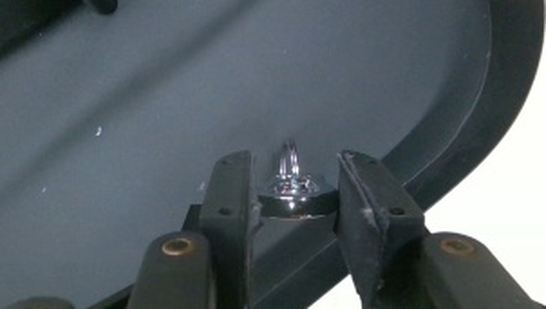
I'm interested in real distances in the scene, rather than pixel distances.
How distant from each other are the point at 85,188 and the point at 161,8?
83 millimetres

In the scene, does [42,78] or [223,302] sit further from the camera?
[42,78]

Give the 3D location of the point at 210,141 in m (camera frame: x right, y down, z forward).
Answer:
(-0.027, -0.005, 0.169)

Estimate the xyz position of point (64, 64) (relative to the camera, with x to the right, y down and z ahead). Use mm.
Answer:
(-87, -38, 160)

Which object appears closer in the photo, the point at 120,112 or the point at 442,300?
the point at 442,300

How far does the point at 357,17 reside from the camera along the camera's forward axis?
176 millimetres

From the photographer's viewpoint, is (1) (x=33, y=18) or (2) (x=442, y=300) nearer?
(2) (x=442, y=300)

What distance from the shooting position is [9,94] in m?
0.157

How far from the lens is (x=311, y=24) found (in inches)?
6.84

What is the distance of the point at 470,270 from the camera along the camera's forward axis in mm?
65

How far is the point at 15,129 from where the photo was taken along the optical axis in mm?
158

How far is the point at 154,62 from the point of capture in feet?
0.541

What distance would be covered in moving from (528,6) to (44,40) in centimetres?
19.9

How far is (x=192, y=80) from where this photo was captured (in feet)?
0.549

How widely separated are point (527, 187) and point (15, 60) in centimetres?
23.7

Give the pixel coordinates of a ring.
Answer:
(288, 187)

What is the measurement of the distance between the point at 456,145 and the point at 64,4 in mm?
181

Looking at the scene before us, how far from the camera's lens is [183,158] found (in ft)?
0.550
